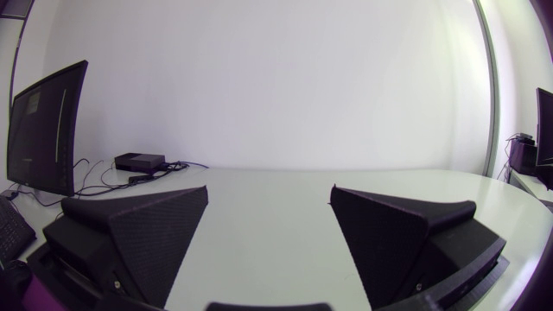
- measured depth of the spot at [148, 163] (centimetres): 67.7
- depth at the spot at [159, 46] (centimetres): 73.7
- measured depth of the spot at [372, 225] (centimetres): 6.8
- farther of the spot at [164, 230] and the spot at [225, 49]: spot at [225, 49]
